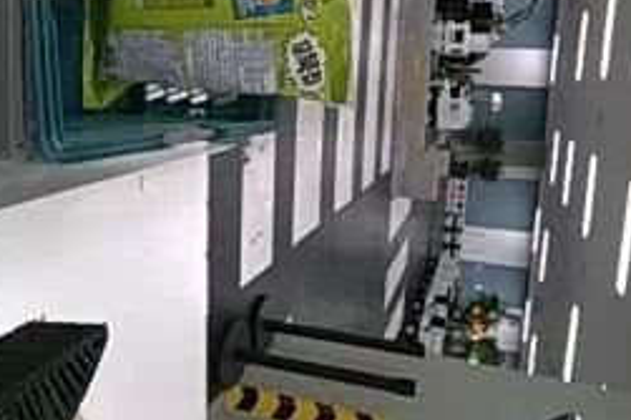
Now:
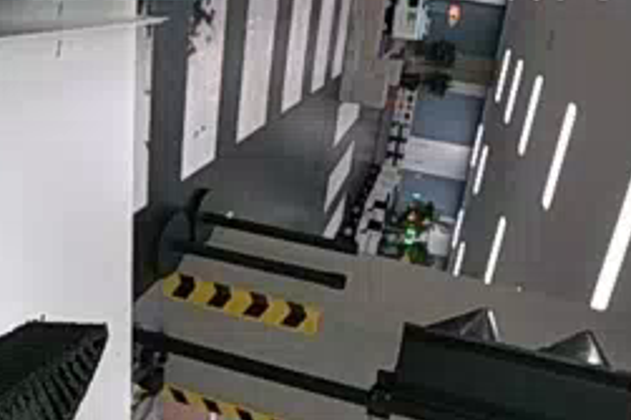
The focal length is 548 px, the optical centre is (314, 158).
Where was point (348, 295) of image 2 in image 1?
[419, 403]
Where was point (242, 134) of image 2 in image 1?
[297, 237]
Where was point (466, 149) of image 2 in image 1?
[526, 235]
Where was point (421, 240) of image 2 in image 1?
[488, 335]
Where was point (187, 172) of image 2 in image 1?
[245, 279]
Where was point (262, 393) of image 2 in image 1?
out of view
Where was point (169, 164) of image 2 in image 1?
[228, 272]
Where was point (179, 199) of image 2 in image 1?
[239, 308]
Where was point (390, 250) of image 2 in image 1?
[457, 348]
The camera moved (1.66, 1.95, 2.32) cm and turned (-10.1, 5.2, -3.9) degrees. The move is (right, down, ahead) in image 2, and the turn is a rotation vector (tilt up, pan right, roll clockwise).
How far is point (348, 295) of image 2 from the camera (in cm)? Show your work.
Match in image 1: (419, 403)
Lens distortion: small
Corrected for the turn = (419, 403) rotated by (10.1, -5.2, 3.9) degrees = (351, 297)
Shift in x = 351 - 348 = 3 px, too small to triangulate
Estimated depth ≈ 281.2 cm
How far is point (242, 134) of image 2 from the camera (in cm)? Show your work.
Match in image 1: (297, 237)
Lens distortion: small
Corrected for the turn = (297, 237) rotated by (10.1, -5.2, 3.9) degrees = (245, 137)
Shift in x = 245 - 242 = 3 px, too small to triangulate
Estimated depth ≈ 347.6 cm
